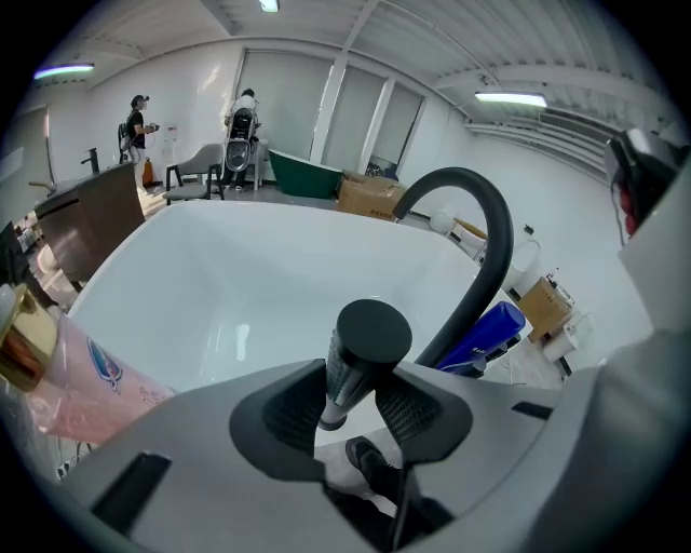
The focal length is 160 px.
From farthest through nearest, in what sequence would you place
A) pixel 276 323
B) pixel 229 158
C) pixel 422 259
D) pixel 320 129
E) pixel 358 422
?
pixel 320 129 → pixel 229 158 → pixel 422 259 → pixel 276 323 → pixel 358 422

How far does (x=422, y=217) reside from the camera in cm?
389.8

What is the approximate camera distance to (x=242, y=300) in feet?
2.398

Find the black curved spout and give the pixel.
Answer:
(492, 232)

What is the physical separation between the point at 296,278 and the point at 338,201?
212.6 centimetres

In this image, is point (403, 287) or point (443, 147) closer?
point (403, 287)

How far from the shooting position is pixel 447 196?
11.589 ft

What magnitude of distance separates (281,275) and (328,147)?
3.220 meters

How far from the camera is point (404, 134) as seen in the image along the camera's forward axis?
2710 mm

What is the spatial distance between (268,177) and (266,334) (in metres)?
3.147

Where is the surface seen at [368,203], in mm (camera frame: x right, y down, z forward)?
(272, -1004, 2067)

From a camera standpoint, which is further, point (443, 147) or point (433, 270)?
point (443, 147)

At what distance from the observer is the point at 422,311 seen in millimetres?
1016

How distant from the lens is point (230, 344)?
0.599m

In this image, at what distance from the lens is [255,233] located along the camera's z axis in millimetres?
595

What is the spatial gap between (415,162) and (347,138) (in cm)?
155.4

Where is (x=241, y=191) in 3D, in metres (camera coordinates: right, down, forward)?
(-1.722, -1.403, 2.188)

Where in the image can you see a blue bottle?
(488, 334)

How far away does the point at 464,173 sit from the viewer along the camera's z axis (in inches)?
5.92
